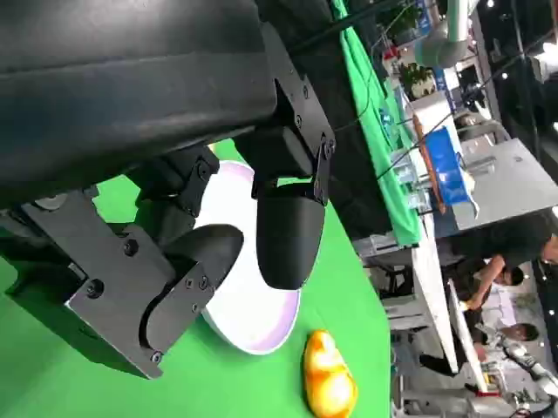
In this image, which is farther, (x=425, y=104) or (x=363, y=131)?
(x=425, y=104)

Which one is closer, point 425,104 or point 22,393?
point 22,393

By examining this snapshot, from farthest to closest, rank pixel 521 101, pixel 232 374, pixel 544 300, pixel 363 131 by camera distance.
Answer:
pixel 521 101
pixel 544 300
pixel 363 131
pixel 232 374

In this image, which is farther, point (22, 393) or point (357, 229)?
point (357, 229)

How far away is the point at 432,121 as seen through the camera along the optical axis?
186.3cm

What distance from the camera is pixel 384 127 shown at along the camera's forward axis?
38.57 inches

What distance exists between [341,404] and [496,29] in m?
4.976

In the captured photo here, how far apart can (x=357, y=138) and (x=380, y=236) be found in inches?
14.61

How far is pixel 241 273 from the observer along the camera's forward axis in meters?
0.354

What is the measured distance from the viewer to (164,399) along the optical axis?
23.4 cm

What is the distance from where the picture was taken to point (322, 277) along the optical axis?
532mm

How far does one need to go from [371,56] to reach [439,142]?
0.334 meters

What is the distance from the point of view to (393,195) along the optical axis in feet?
3.283

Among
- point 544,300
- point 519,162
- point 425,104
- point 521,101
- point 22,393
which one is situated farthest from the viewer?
point 521,101

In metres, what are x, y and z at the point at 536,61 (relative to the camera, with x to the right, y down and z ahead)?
(3.101, -1.837, 4.160)

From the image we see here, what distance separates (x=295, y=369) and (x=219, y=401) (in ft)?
0.432

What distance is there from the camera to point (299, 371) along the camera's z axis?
0.395 metres

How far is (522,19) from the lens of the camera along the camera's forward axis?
3.894 m

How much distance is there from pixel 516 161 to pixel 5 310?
1.766 meters

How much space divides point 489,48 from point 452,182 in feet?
13.618

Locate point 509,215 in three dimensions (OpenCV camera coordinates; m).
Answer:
(0.869, 0.020, 1.309)

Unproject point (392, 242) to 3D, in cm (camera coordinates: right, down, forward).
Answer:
(35.7, 10.6, 112.6)

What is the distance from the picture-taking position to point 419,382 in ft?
8.875
